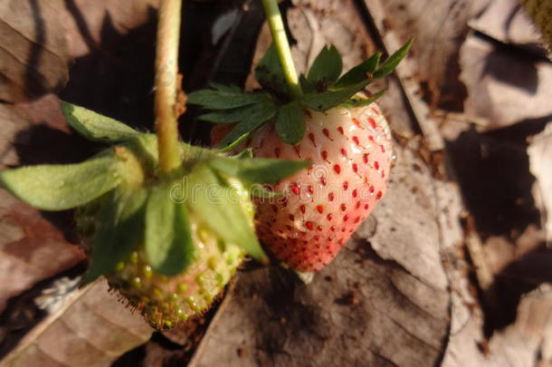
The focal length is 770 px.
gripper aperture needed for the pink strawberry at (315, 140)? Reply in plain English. I'd put it at 2.7 cm.
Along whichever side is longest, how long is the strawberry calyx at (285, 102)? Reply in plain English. Somewhere around 3.4 cm.
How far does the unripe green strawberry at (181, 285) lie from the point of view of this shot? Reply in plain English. About 10.4 cm from the camera.
